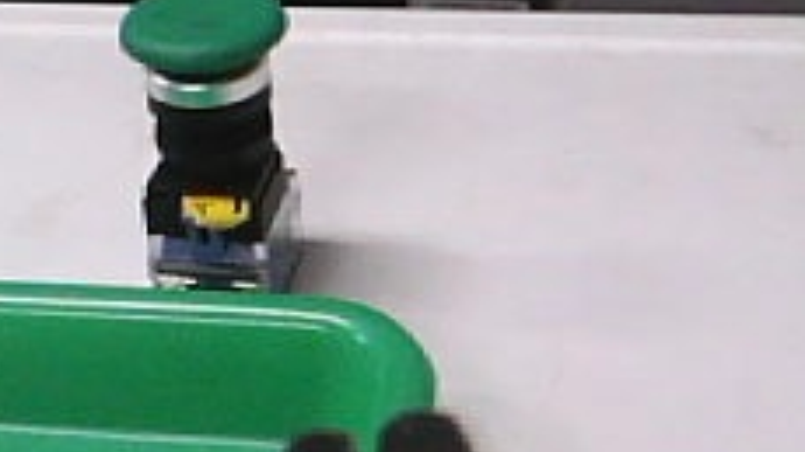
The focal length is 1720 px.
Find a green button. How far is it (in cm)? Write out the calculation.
Pixel: (201, 29)
Endpoints: (120, 29), (285, 29)
Apparent size = 285 − 120 = 165 px
Real size ≈ 3.7 cm
Depth = focal length × real size / apparent size = 1720 × 3.7 / 165 = 38.6 cm
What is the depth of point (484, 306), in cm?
41.9
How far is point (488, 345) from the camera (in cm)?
40.7
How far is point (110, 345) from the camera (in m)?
0.381
